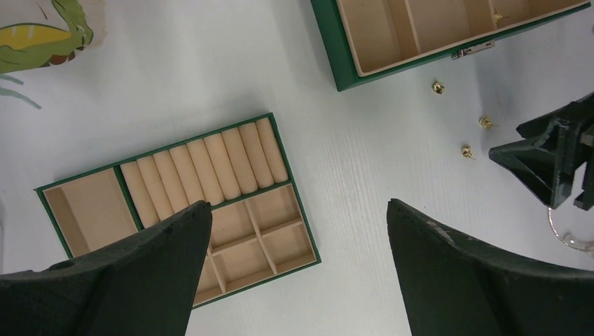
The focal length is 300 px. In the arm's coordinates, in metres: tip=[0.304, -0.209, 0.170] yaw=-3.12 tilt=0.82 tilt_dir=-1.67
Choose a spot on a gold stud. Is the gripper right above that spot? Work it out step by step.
Gold stud: pixel (438, 87)
Going straight down, the gripper lands at: (280, 177)
Error right in the image ≈ 0.167 m
Error up in the image ≈ 0.091 m
Image right, in the arm's axes = (cos(yaw), sin(yaw)) = (cos(-3.12), sin(-3.12)) = (-1.000, -0.022)
Image up, in the arm's axes = (-sin(yaw), cos(yaw)) = (0.022, -1.000)
Move = error right · image right + error up · image up = 0.167 · (-1.000, -0.022) + 0.091 · (0.022, -1.000) = (-0.165, -0.095) m
New position = tip + move = (0.304, -0.209) + (-0.165, -0.095) = (0.139, -0.304) m
Length of the move = √((-0.165)² + (-0.095)²) = 0.190 m
Lined up (within 0.02 m)? 0.190 ≥ 0.02, so no
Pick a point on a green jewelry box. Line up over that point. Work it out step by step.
Green jewelry box: pixel (223, 167)
Going straight down, the gripper lands at: (280, 177)
Error right in the image ≈ -0.053 m
Error up in the image ≈ 0.010 m
Image right, in the arm's axes = (cos(yaw), sin(yaw)) = (cos(-3.12), sin(-3.12)) = (-1.000, -0.022)
Image up, in the arm's axes = (-sin(yaw), cos(yaw)) = (0.022, -1.000)
Move = error right · image right + error up · image up = -0.053 · (-1.000, -0.022) + 0.010 · (0.022, -1.000) = (0.053, -0.009) m
New position = tip + move = (0.304, -0.209) + (0.053, -0.009) = (0.357, -0.218) m
Length of the move = √(0.053² + (-0.009)²) = 0.054 m
Lined up before moving (within 0.02 m)? 0.054 ≥ 0.02, so no
